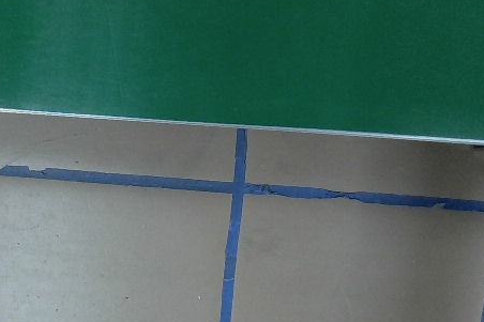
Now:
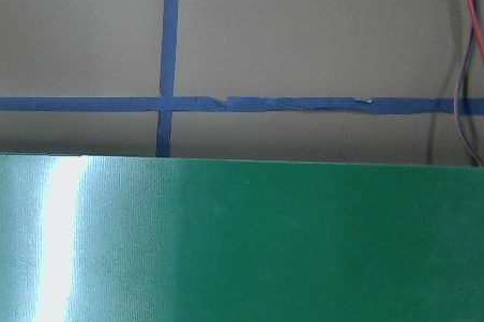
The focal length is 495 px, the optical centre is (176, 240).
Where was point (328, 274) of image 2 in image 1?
[416, 8]
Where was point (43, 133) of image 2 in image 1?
out of view
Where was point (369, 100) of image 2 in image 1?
out of view
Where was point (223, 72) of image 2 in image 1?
out of view
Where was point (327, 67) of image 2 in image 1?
out of view
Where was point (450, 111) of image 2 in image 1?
out of view
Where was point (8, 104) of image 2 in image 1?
out of view
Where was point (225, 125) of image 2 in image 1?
out of view
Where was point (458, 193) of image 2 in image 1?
out of view
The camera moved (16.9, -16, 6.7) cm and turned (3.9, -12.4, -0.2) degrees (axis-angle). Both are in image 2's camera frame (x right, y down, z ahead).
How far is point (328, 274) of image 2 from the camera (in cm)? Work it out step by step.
In image 1: (416, 8)
Lens distortion: small
Without the rotation = (416, 8) rotated by (-3.9, 12.4, 0.2) degrees = (556, 20)
Parallax in y = 20 − 274 = -254 px
Pixels from centre = 20 − 240 = -220 px
Depth = (focal length × move down − pixels from centre × move ahead) / parallax = (495 × (-16) − (-220) × 6.7) / (-254) = (-7920 − (-1474)) / (-254) = -6446 / (-254) = 25.4 cm
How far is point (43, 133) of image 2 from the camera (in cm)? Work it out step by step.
In image 1: out of view, so can't triangulate
Depth by eye ≈ 36.2 cm
